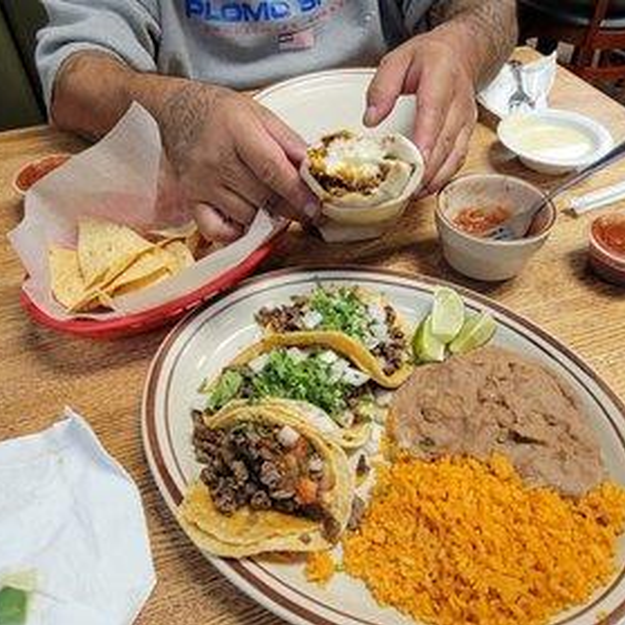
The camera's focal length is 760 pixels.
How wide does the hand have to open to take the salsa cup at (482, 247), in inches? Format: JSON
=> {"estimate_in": 3.8}
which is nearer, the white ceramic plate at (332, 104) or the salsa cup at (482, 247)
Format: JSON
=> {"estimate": "salsa cup"}
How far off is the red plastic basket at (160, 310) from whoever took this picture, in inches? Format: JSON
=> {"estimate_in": 22.3}
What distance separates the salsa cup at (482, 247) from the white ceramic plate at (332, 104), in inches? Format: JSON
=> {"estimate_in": 11.1}
